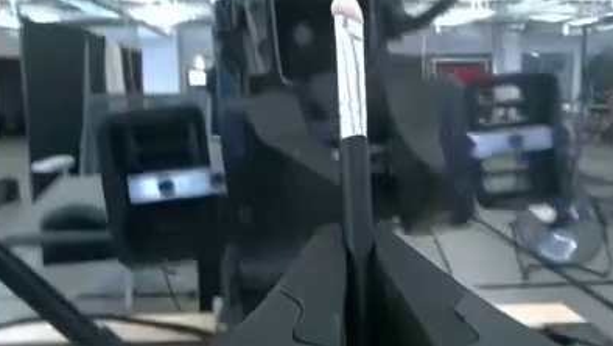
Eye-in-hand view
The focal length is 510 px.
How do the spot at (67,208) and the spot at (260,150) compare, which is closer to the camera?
spot at (260,150)
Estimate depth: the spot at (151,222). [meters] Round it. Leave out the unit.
0.19
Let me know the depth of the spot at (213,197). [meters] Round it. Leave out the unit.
0.20
